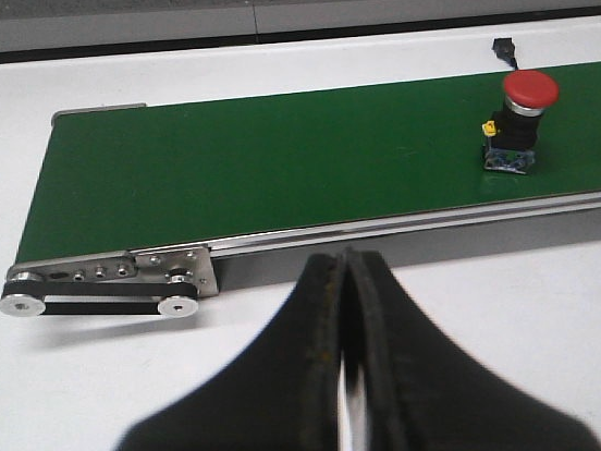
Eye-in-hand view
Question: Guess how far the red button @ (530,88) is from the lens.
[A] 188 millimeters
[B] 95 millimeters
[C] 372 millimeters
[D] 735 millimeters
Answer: C

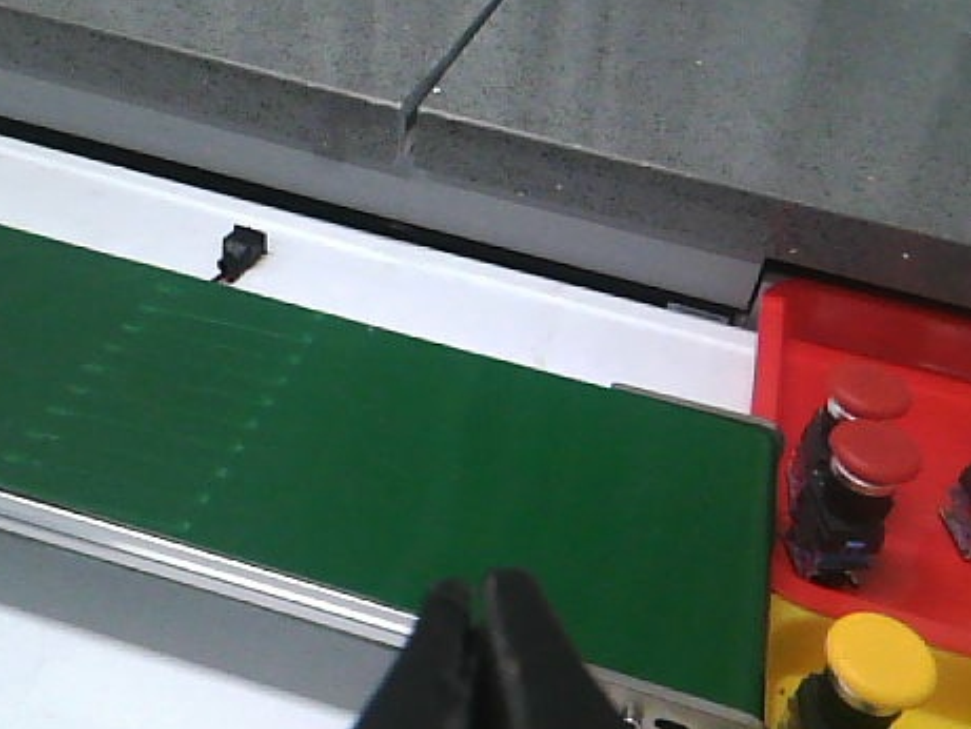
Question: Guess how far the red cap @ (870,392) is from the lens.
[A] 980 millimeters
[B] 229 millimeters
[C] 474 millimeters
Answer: C

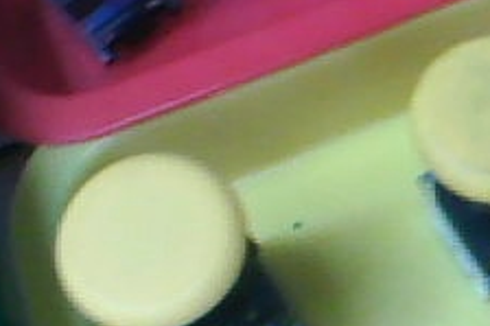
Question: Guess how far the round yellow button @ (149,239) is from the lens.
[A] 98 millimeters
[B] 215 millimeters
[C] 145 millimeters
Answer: B

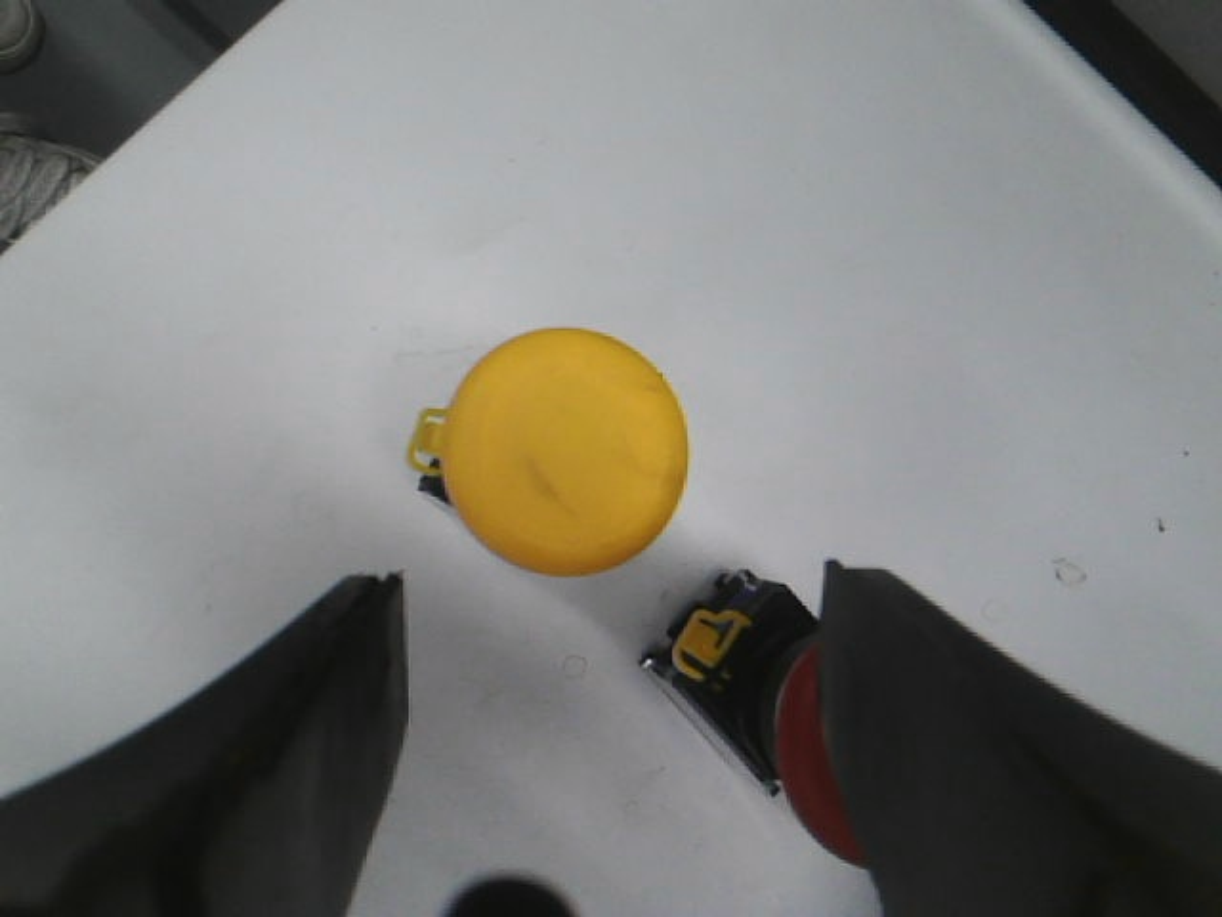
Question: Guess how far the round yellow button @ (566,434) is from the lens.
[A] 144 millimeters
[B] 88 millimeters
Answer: A

